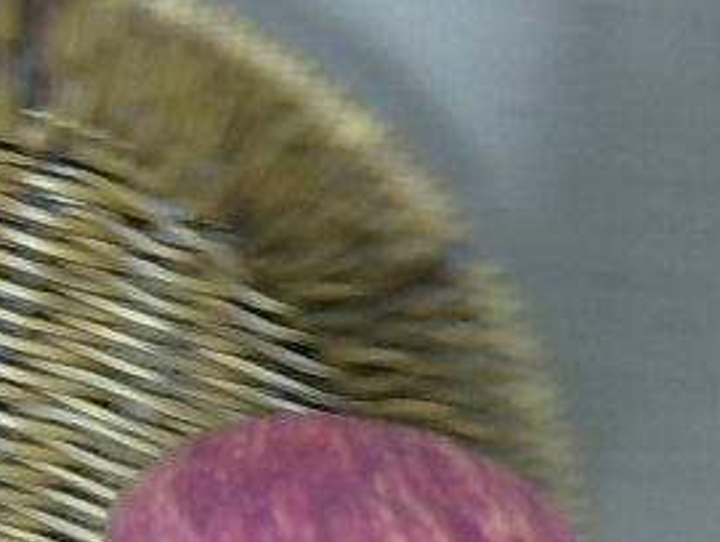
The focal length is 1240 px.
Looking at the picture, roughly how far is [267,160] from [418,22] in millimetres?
47

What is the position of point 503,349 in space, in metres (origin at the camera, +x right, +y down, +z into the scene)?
(0.026, 0.014, 0.230)

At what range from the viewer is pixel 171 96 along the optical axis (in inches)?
9.40

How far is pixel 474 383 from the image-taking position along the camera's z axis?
0.24m

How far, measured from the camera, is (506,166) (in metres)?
0.27

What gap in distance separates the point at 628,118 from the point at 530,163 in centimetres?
2.2

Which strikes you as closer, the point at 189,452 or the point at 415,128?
the point at 189,452

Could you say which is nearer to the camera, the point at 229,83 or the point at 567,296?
the point at 229,83

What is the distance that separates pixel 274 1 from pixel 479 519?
0.529ft

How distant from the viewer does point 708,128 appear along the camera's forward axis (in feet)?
0.87

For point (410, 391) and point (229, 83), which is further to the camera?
point (410, 391)

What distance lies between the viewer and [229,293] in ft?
0.86

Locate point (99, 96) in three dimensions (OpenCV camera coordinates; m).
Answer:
(-0.052, -0.035, 0.243)

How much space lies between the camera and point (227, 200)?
25.3 centimetres

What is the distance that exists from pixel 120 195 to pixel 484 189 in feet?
0.25

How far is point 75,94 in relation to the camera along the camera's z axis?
9.58 inches

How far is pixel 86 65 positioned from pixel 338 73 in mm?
55

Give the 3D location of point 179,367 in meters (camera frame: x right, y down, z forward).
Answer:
(-0.039, 0.021, 0.266)

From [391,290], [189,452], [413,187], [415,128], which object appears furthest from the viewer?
[415,128]

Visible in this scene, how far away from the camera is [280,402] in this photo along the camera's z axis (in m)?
0.27

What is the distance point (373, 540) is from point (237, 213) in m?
0.14

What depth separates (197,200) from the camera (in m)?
0.26

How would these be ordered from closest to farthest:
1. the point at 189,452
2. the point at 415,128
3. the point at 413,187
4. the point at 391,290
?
the point at 189,452 < the point at 413,187 < the point at 391,290 < the point at 415,128
